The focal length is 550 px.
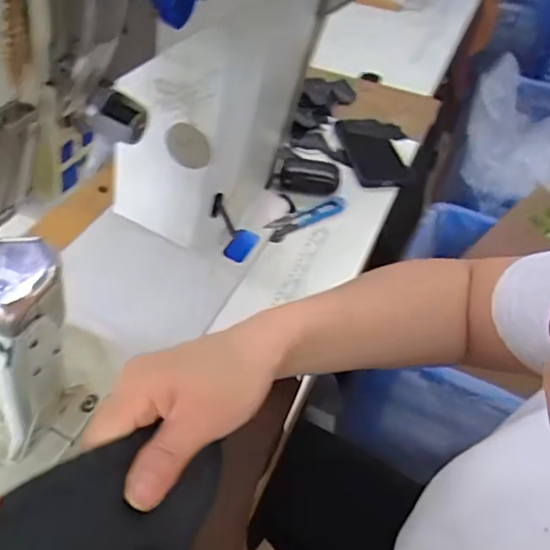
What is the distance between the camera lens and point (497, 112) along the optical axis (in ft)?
4.205

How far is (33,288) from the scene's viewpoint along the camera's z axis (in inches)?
13.46

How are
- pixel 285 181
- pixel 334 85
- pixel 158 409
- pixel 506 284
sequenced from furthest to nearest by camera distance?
1. pixel 334 85
2. pixel 285 181
3. pixel 506 284
4. pixel 158 409

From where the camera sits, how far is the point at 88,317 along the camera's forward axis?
551mm

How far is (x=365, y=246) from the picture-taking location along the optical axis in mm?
695

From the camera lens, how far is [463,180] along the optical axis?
1.292m

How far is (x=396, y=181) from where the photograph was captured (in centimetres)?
80.0

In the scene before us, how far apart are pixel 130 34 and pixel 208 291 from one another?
0.384 m

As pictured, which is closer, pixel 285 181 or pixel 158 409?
pixel 158 409

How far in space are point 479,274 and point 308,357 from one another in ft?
0.581

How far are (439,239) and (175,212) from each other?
0.674 metres

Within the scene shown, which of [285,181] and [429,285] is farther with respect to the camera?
[285,181]

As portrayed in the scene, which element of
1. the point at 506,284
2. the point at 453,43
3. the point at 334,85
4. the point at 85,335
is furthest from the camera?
the point at 453,43

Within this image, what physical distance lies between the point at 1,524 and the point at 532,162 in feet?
3.932

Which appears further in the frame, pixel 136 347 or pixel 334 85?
pixel 334 85

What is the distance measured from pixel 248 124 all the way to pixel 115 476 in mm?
400

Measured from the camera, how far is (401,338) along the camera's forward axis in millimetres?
407

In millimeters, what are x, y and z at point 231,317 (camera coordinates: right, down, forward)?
(-46, 45, 590)

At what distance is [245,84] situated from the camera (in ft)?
1.688

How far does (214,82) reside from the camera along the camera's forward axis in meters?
0.478

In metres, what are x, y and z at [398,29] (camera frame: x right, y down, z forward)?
(0.270, -0.534, 1.214)

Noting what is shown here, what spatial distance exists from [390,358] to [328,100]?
0.672 metres

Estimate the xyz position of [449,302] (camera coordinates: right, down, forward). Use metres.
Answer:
(0.136, 0.022, 0.433)
